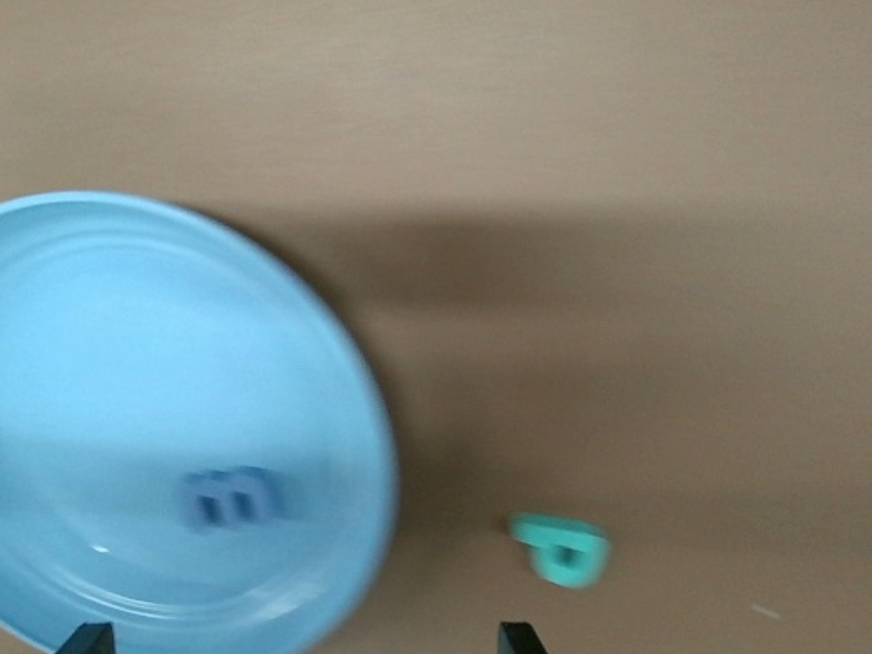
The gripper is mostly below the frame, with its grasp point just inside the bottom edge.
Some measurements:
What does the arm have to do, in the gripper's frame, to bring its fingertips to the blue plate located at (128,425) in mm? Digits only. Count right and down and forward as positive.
(-76, -41, 92)
